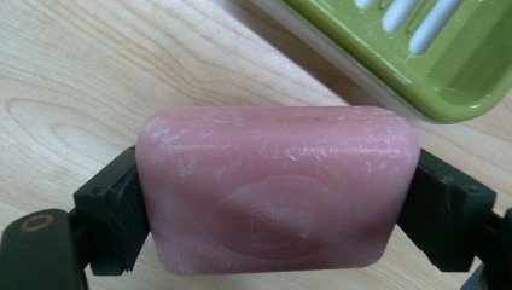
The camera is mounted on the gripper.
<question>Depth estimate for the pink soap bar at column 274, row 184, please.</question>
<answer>0.063 m.</answer>
